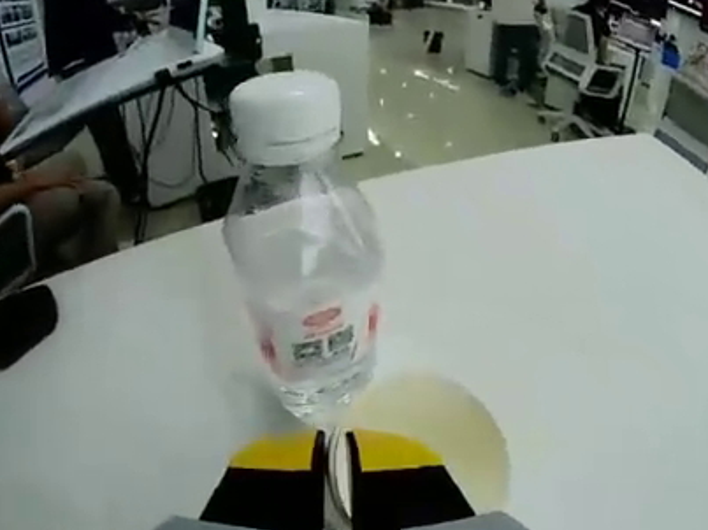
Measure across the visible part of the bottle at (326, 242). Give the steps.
Actual size: about 5.2 cm
Edge pixels: (235, 269), (376, 228)
Size in pixels = sqrt((376 - 235)^2 + (269 - 228)^2) = 147 px
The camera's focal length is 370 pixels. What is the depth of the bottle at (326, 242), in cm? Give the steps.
Depth = focal length * actual size / size in pixels = 370 * 5.2 / 147 = 13.1 cm
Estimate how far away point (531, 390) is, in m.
0.21
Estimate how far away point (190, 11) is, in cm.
31.6
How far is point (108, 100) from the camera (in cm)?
29.6
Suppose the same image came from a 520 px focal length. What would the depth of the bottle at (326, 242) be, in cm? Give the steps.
Depth = focal length * actual size / size in pixels = 520 * 5.2 / 147 = 18.4 cm
